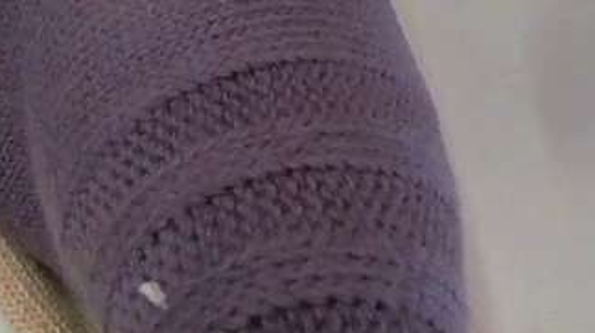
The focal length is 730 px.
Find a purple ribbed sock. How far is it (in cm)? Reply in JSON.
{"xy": [153, 70], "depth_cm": 7.1}
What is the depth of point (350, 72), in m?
0.070
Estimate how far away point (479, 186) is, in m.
0.142
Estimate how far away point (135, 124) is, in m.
0.069
